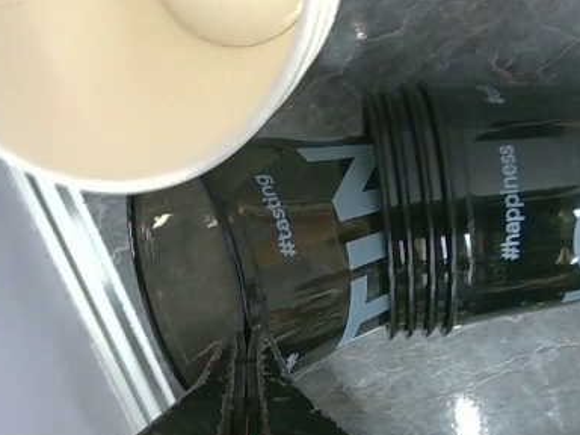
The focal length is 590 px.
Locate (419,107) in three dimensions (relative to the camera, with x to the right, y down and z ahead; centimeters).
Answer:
(3.8, -3.2, 18.1)

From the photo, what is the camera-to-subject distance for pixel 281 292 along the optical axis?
14.4 cm

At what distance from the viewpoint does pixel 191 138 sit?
0.432ft

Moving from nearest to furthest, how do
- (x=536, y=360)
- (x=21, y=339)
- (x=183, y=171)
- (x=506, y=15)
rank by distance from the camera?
(x=183, y=171), (x=506, y=15), (x=536, y=360), (x=21, y=339)

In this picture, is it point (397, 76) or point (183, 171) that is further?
point (397, 76)

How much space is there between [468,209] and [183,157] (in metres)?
0.084

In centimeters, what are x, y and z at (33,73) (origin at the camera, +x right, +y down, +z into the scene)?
(-6.0, -3.3, 13.7)

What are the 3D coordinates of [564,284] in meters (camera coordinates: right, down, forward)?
(0.081, 0.020, 0.179)

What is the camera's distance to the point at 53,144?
0.125 m

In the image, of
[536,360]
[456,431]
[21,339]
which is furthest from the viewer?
[21,339]

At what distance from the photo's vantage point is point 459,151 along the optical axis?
173mm

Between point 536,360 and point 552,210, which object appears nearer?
point 552,210

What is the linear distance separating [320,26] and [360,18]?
5.21 inches

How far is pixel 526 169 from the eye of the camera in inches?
6.78

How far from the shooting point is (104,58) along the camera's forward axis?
6.39 inches

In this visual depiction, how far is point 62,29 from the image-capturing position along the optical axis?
0.154 m

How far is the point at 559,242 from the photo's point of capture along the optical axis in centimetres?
17.1

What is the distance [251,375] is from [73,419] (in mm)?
299

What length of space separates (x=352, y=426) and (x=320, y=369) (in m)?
0.041

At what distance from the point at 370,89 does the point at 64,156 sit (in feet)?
0.495

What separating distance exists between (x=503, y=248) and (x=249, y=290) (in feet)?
0.245

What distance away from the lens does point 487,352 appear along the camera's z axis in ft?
0.925
